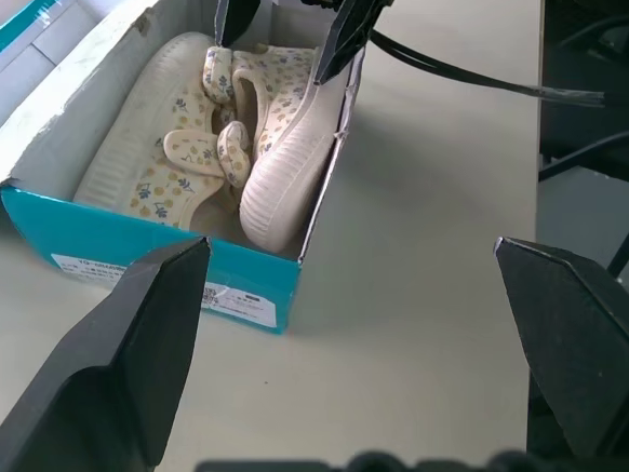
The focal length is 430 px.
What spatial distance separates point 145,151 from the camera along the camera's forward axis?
0.226 m

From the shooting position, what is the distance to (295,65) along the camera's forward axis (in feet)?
0.878

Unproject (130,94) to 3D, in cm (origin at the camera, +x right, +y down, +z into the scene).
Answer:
(-10.4, -8.0, 24.0)

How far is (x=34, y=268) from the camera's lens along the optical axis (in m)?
0.237

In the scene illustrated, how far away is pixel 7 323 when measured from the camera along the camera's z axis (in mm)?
220

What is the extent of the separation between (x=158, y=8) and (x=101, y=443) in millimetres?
256

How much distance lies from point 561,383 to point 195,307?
72mm

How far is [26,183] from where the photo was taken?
0.187 m

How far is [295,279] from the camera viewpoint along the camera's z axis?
17.8cm

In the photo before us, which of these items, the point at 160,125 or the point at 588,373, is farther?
the point at 160,125

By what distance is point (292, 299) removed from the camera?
7.70 inches

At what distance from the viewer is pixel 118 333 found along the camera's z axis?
0.208ft

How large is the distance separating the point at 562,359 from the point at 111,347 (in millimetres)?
76

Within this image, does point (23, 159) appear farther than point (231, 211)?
No

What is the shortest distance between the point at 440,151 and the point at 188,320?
0.943ft

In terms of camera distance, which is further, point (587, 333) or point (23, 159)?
point (23, 159)

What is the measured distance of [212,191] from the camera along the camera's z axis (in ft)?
0.751

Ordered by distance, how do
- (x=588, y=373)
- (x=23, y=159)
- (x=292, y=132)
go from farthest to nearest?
(x=292, y=132) > (x=23, y=159) > (x=588, y=373)

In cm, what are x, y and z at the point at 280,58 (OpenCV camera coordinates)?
(-2.1, -11.2, 26.8)

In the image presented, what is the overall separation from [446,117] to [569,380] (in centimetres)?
31.2

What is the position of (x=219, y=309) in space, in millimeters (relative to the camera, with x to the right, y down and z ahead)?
(-51, 40, 232)

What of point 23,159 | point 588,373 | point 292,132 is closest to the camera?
point 588,373
